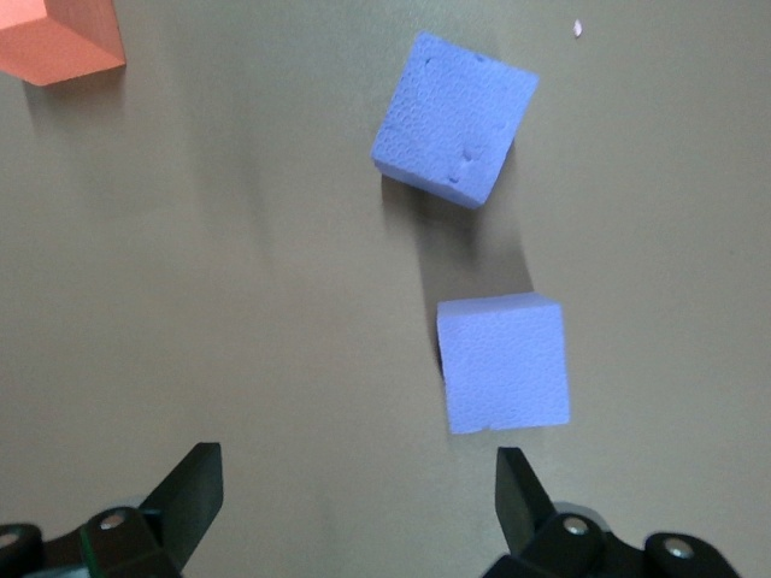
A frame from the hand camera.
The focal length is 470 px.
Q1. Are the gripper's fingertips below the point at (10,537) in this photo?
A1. no

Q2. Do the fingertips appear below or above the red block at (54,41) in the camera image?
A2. below

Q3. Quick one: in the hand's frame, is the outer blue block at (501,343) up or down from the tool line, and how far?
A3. 33 mm up

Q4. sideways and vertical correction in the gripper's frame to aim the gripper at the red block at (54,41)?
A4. 168 mm left, then 189 mm up

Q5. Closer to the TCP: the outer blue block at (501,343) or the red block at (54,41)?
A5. outer blue block

